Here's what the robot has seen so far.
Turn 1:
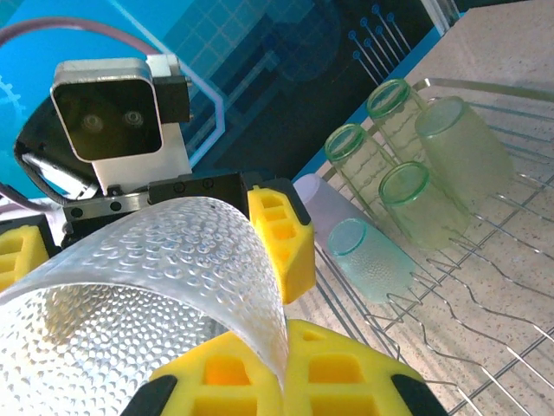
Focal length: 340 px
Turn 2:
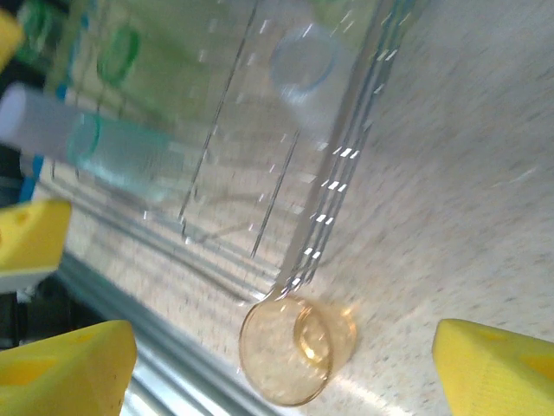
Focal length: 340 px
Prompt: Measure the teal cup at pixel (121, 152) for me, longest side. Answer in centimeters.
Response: 13.4 cm

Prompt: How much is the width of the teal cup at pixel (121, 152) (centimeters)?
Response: 6.9 cm

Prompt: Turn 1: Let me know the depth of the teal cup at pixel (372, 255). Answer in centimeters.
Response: 37.9 cm

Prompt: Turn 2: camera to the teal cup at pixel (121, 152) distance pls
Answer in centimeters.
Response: 32.2 cm

